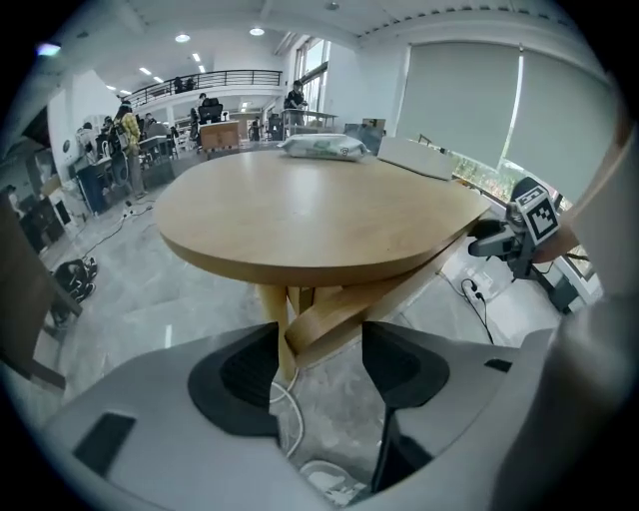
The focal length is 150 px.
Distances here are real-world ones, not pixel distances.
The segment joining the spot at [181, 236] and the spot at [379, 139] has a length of 2.896 m.
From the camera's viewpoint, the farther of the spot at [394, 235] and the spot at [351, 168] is the spot at [351, 168].
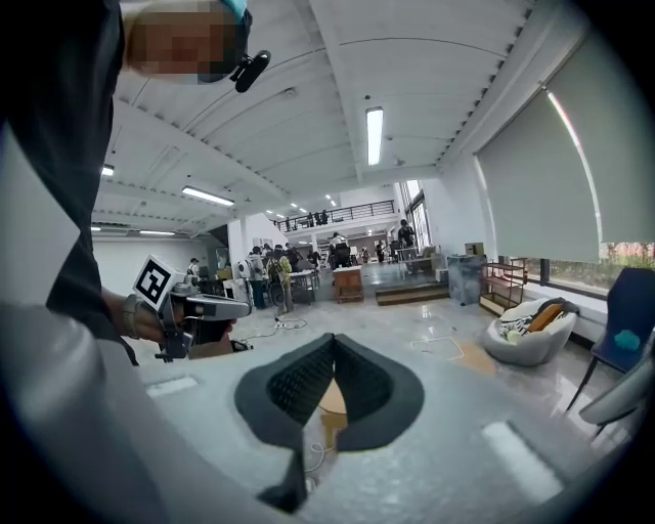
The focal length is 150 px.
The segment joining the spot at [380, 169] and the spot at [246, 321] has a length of 4.400 m.
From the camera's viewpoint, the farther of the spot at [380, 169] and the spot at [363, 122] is the spot at [380, 169].
